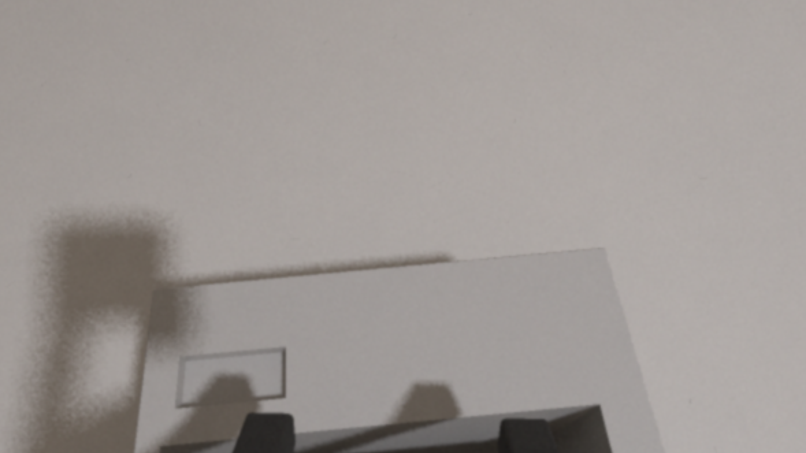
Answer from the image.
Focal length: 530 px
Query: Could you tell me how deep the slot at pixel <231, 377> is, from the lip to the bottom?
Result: 0.4 centimeters.
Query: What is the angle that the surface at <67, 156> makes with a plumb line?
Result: 90 degrees.
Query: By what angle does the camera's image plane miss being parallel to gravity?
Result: 60 degrees.
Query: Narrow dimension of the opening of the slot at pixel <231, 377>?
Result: 1.4 centimeters.
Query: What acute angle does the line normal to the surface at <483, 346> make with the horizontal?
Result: 90 degrees.
